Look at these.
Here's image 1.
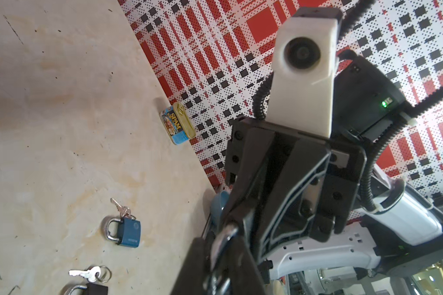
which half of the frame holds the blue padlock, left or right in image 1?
Left.
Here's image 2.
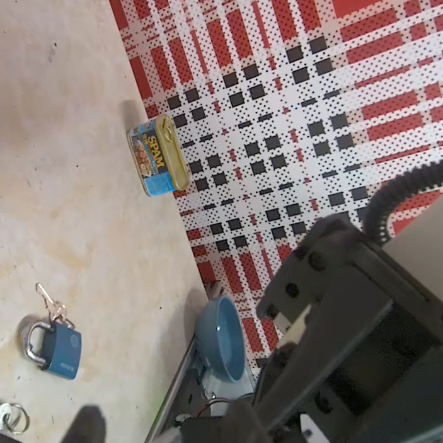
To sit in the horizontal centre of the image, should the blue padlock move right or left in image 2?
Right.
